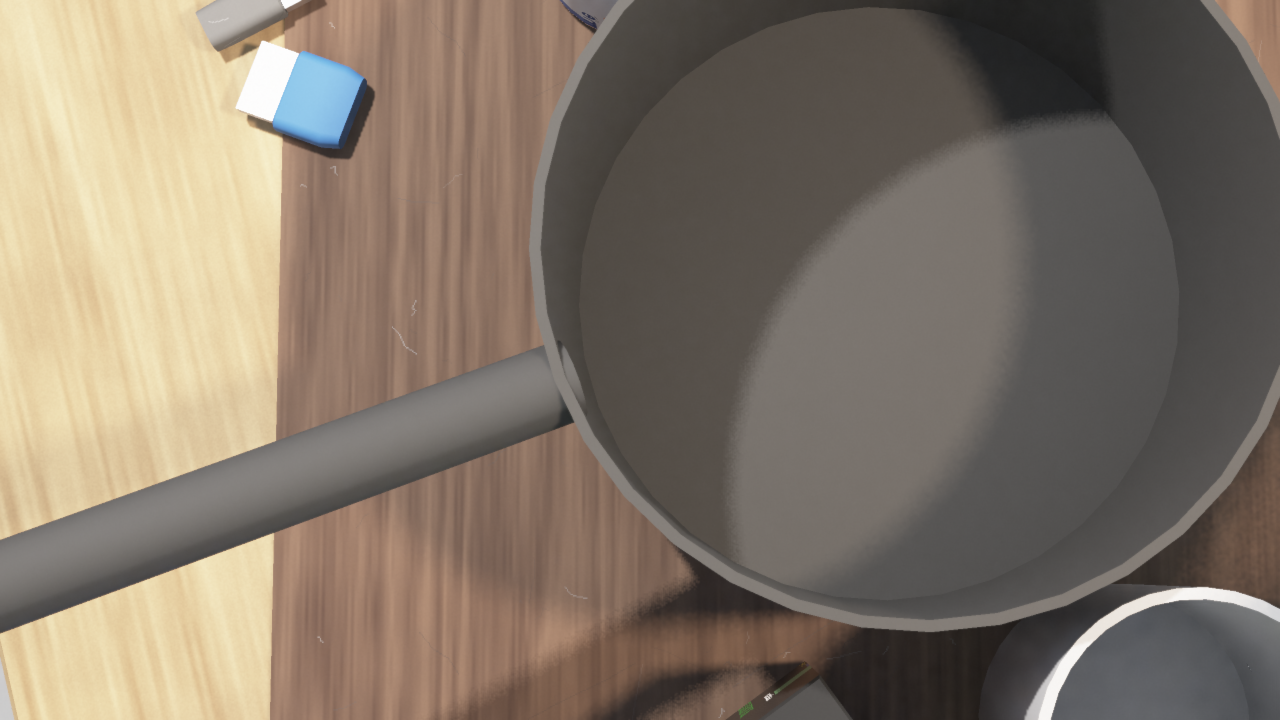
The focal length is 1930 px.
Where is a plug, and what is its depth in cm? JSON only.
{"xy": [303, 95], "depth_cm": 61.3}
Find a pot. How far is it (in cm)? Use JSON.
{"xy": [843, 311], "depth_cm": 60.7}
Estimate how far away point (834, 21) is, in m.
0.617
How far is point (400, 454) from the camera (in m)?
0.488
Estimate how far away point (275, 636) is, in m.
0.606
